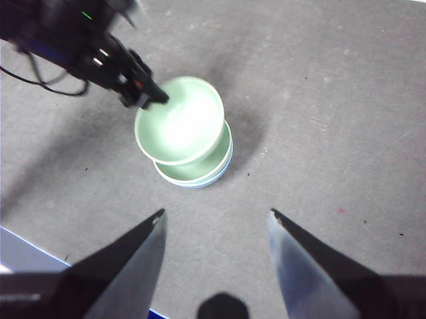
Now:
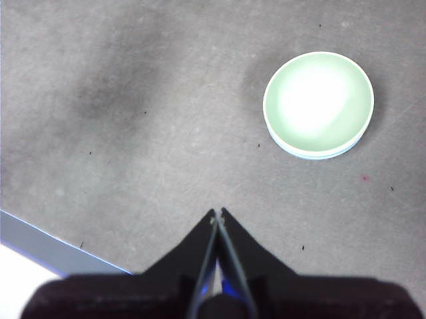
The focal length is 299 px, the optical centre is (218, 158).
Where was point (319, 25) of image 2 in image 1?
[305, 78]
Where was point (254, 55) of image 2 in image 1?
[248, 97]
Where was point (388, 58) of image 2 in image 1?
[362, 111]
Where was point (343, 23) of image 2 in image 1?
[325, 78]
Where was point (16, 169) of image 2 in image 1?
[8, 178]
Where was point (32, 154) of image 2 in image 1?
[27, 165]
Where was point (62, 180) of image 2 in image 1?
[54, 192]
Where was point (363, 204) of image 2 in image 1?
[340, 233]
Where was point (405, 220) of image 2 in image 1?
[376, 250]
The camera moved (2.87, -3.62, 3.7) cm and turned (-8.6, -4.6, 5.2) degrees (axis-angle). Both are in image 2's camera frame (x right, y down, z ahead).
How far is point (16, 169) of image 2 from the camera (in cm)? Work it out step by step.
In image 1: (8, 178)
Lens distortion: small
Corrected for the turn = (8, 178) rotated by (8.6, 4.6, -5.2) degrees = (43, 150)
Parallax in x = 43 - 16 = 27 px
Pixels from centre = 43 - 218 = -175 px
Depth = (focal length * move right - pixels from centre * move ahead) / parallax = (299 * 2.87 - (-175) * 3.7) / 27 = (858.13 - (-647.5)) / 27 = 1505.63 / 27 = 55.8 cm
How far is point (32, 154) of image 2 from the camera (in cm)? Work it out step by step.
In image 1: (27, 165)
Lens distortion: small
Corrected for the turn = (27, 165) rotated by (8.6, 4.6, -5.2) degrees = (58, 136)
Parallax in x = 58 - 32 = 26 px
Pixels from centre = 58 - 218 = -160 px
Depth = (focal length * move right - pixels from centre * move ahead) / parallax = (299 * 2.87 - (-160) * 3.7) / 26 = (858.13 - (-592)) / 26 = 1450.13 / 26 = 55.8 cm
